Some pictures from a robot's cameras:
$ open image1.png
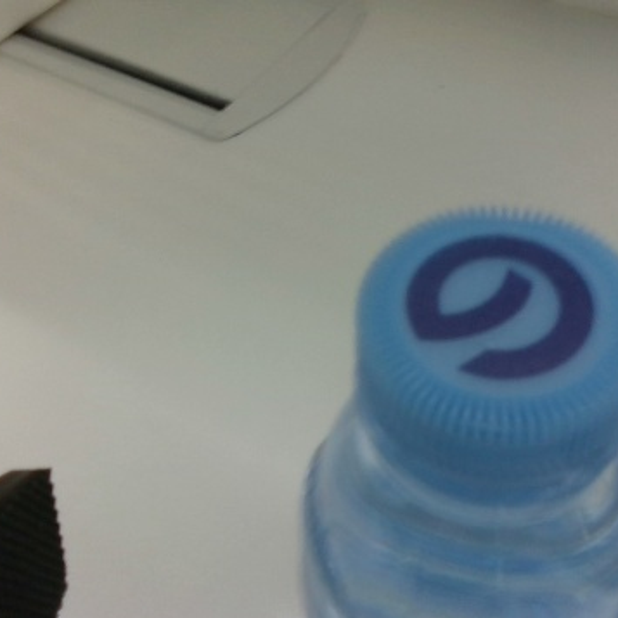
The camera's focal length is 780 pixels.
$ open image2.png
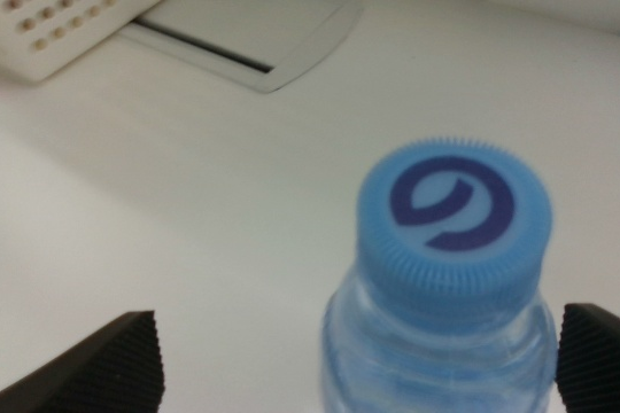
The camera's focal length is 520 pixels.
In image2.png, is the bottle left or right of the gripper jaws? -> Right.
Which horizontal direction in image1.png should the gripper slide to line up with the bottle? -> Right.
